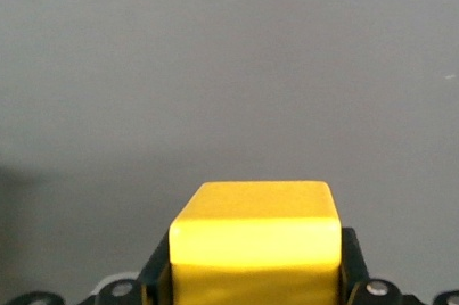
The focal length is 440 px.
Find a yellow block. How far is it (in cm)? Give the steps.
Position in the image: (253, 246)
Edges: (173, 276), (337, 276)
Size in the image = 337 - 173 = 164 px
Physical size ≈ 4.7 cm
Depth = focal length · physical size / size in the image = 440 · 4.7 / 164 = 12.6 cm
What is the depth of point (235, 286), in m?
0.12
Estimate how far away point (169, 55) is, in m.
0.56
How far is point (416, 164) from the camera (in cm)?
59.0
